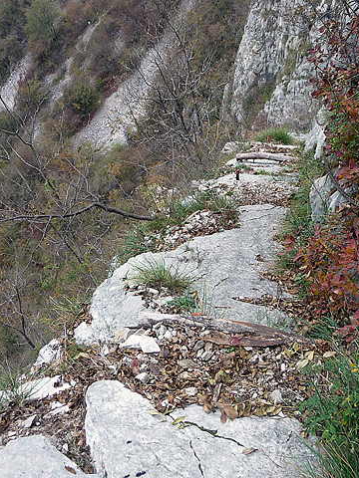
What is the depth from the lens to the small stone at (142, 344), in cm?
276.4
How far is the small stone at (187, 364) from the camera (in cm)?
257.2
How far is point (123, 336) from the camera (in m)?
2.936
